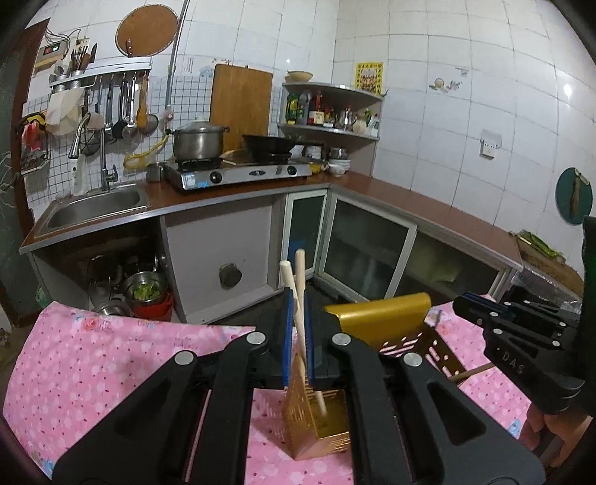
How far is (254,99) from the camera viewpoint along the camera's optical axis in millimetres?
1307

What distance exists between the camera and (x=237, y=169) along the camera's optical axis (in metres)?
0.939

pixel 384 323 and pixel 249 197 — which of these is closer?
pixel 384 323

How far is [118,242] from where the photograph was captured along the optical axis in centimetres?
68.5

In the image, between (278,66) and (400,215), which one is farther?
(278,66)

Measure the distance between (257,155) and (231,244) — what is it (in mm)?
494

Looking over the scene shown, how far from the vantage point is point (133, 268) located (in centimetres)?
98.4

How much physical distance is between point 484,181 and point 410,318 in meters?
1.450

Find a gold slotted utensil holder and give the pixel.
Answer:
(328, 421)

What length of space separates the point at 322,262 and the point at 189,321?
0.876 metres

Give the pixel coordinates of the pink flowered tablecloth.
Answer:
(93,369)

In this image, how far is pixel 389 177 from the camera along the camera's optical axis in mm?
1577

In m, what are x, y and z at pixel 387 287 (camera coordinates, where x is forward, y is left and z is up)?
(1.162, -0.489, -0.266)

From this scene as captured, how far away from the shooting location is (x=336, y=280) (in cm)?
143.8

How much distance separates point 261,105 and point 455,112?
4.271 ft

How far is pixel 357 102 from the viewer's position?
148.0cm

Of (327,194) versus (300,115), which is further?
(300,115)

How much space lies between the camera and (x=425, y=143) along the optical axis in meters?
1.300

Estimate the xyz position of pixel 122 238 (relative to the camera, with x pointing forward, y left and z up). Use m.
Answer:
(0.700, 0.673, -0.004)
